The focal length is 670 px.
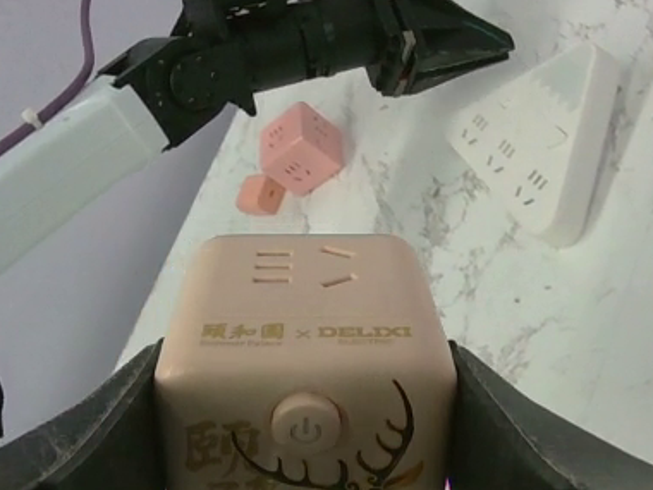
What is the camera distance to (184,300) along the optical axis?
137 mm

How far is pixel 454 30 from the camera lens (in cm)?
50.3

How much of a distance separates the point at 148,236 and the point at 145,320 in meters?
0.13

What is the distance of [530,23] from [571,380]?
0.32 m

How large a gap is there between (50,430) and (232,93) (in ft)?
1.25

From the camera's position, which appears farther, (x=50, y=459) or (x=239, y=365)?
(x=239, y=365)

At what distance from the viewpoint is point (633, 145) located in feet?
1.48

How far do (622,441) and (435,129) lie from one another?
0.32 meters

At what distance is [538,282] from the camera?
45.3 cm

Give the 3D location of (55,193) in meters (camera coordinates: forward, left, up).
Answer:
(0.416, 0.168, 0.032)

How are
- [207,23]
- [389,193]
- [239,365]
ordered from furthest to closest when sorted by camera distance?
[389,193] → [207,23] → [239,365]

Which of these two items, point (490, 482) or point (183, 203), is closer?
point (490, 482)

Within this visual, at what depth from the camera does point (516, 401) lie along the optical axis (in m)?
0.11

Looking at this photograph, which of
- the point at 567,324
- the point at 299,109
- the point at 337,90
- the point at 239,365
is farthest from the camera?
the point at 337,90

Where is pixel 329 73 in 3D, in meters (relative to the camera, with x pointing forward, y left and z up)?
(0.501, -0.002, 0.127)

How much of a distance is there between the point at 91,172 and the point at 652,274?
349 millimetres

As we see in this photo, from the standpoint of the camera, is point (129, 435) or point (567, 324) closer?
point (129, 435)

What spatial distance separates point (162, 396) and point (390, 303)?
4.8 centimetres

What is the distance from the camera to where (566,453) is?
0.283 ft

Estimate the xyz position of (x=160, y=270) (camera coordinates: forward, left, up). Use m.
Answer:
(0.845, 0.209, -0.033)

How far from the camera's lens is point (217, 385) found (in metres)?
0.12

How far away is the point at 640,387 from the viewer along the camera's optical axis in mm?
375

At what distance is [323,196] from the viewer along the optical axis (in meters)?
0.67
